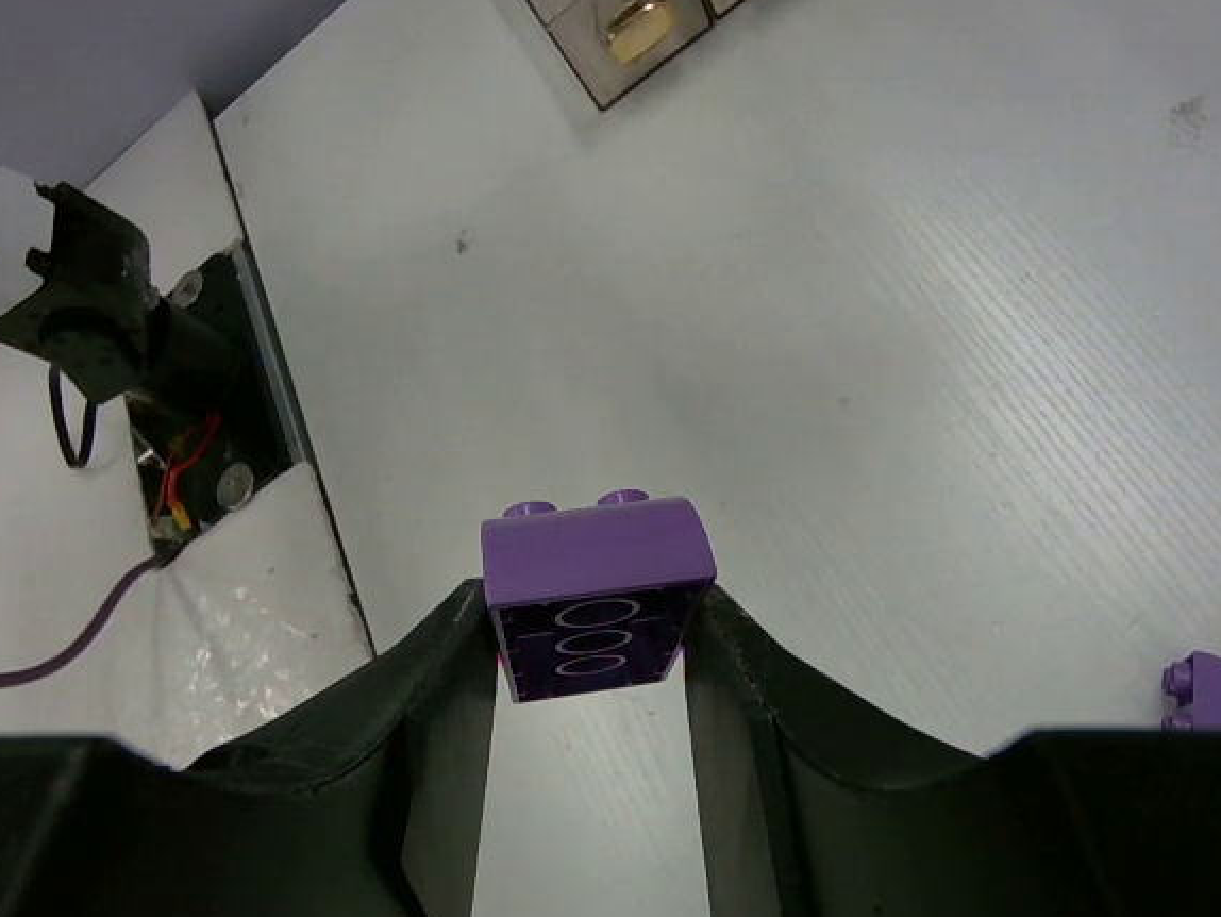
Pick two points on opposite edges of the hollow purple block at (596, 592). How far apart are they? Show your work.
Physical size ≈ 3.1 cm
Opposite edges: (489, 607), (713, 577)
Size in pixels = sqrt((713 - 489)^2 + (607 - 577)^2) = 226 px
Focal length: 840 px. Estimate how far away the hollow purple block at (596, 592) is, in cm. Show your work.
Depth = focal length * physical size / size in pixels = 840 * 3.1 / 226 = 11.5 cm
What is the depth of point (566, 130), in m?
0.484
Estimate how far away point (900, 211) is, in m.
0.378
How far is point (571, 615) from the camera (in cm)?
12.2
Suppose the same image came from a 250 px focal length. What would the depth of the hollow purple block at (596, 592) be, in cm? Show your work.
Depth = focal length * physical size / size in pixels = 250 * 3.1 / 226 = 3.4 cm
